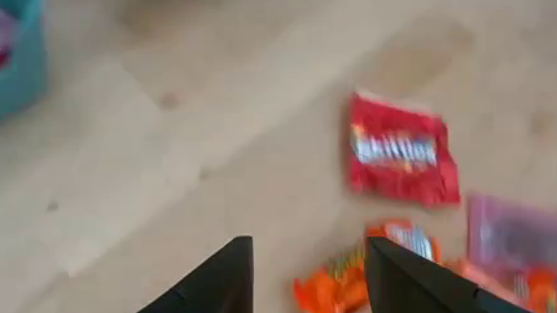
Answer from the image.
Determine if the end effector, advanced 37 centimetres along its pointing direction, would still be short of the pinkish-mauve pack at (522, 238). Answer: No.
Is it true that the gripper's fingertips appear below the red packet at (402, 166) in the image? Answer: Yes.
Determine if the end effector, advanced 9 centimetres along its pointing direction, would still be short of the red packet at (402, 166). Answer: Yes.
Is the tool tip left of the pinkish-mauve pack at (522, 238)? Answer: Yes.
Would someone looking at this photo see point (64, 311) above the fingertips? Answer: No.
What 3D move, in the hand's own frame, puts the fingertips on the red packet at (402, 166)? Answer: Shift 7.8 centimetres right, 2.9 centimetres down and 17.2 centimetres forward.
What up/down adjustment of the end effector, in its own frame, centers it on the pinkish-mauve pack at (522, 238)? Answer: Go 8.4 centimetres down.
